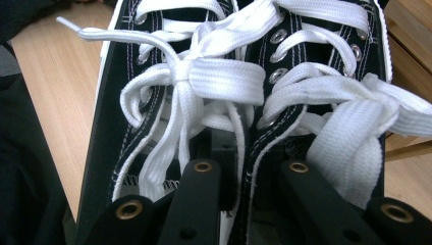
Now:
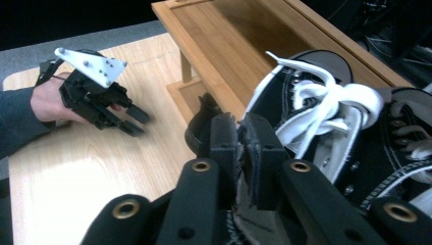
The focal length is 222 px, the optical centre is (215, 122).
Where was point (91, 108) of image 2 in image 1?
out of view
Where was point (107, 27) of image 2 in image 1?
out of view
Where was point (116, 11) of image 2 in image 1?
out of view
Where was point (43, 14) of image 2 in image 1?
out of view
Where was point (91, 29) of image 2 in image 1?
out of view
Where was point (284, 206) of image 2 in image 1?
on the gripper
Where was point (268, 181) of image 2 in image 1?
on the gripper
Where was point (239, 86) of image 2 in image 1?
out of view
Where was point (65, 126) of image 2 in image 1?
[64, 2]
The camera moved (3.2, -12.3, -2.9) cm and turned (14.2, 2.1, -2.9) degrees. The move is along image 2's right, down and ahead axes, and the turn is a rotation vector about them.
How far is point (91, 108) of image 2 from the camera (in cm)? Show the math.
Match in image 1: out of view, so can't triangulate
Depth ≈ 33.6 cm
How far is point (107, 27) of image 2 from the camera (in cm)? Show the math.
Match in image 1: out of view, so can't triangulate
Depth ≈ 143.0 cm
